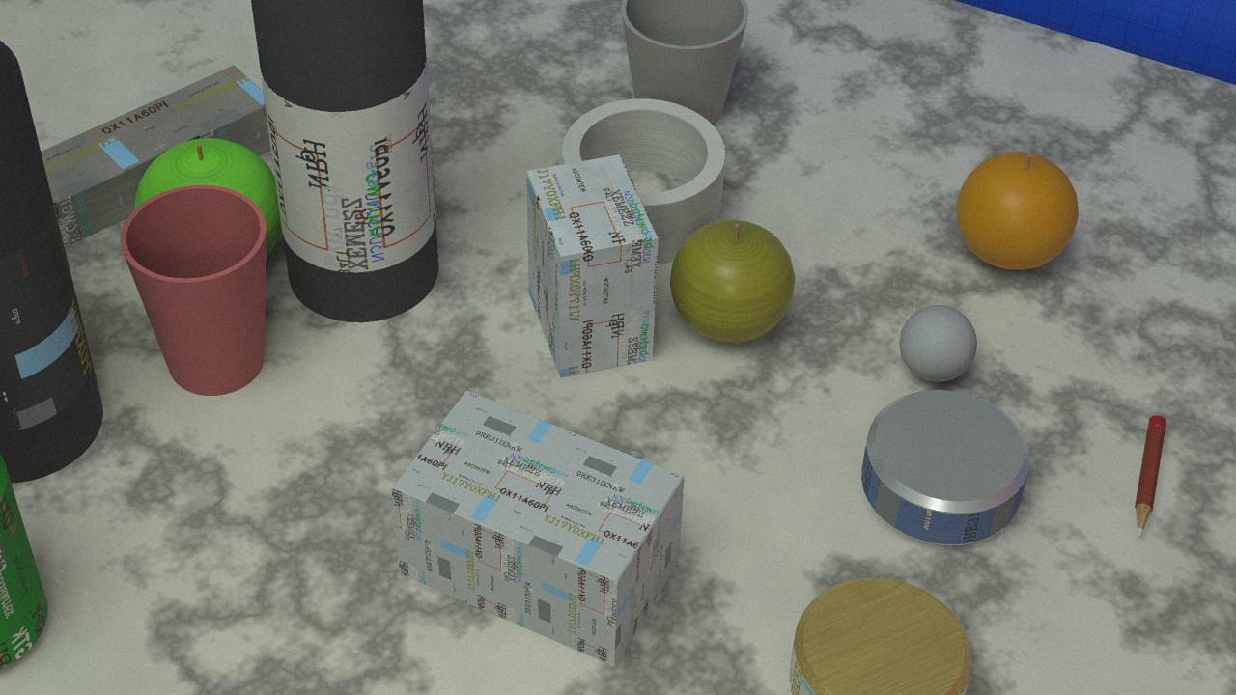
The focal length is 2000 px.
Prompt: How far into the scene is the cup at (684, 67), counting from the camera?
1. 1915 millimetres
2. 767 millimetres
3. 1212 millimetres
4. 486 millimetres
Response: 3

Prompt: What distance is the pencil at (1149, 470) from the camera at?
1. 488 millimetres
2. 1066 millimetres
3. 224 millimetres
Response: 2

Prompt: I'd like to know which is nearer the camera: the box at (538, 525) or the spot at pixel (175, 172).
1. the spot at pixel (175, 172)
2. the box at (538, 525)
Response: 2

